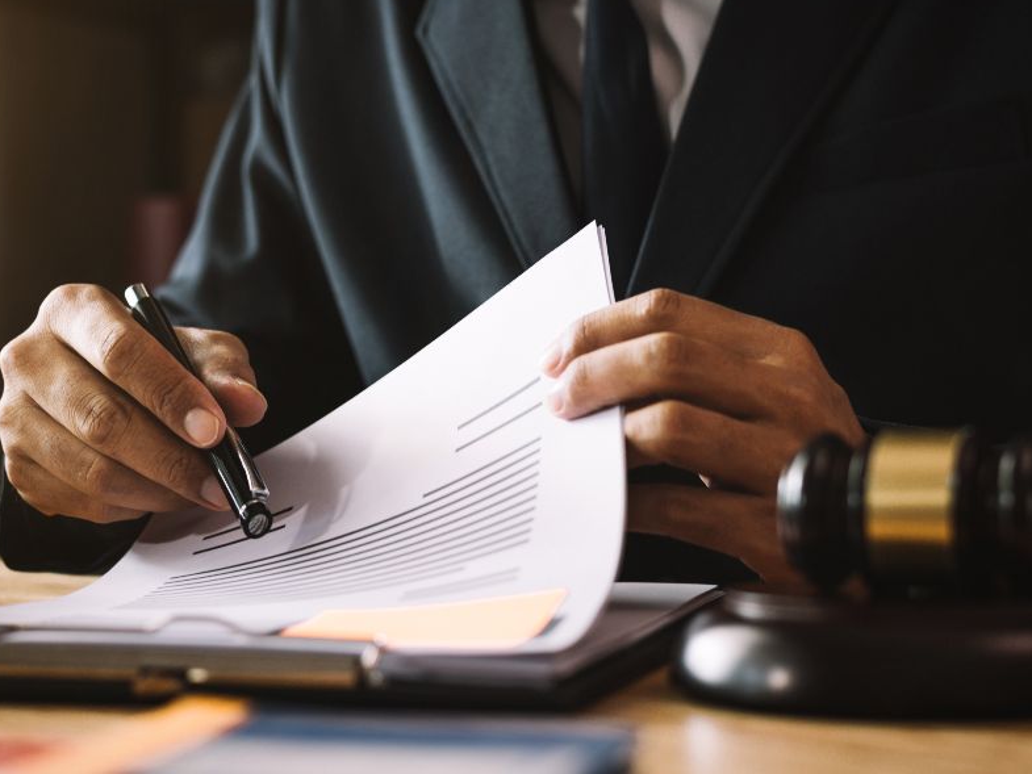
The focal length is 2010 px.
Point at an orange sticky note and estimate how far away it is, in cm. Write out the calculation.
Pixel: (441, 623)
Endpoints: (280, 632), (558, 610)
Size in pixels = √((558 - 280)² + (632 - 610)²) = 279 px
Physical size ≈ 8.0 cm
Distance from the camera = focal length · physical size / size in pixels = 2010 · 8.0 / 279 = 57.6 cm
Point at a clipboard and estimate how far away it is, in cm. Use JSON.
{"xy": [279, 665], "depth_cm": 54.6}
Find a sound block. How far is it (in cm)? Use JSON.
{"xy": [927, 656], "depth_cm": 52.7}
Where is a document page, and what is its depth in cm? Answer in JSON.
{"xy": [406, 497], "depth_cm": 70.3}
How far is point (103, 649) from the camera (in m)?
0.562
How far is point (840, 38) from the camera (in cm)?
93.1
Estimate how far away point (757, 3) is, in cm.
92.9
